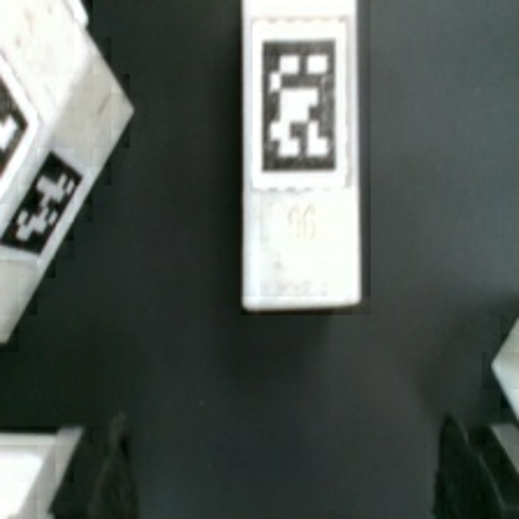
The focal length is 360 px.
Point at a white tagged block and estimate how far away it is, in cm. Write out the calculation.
Pixel: (302, 205)
Endpoints: (244, 155), (357, 155)
Apparent size = 357 - 244 = 113 px
Physical size ≈ 3.0 cm
Depth = focal length × physical size / apparent size = 360 × 3.0 / 113 = 9.6 cm
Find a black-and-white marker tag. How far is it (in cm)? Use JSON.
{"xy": [47, 198], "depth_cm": 10.9}
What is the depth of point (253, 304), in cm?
9.4
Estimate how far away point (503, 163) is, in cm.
12.6
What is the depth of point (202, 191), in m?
0.125
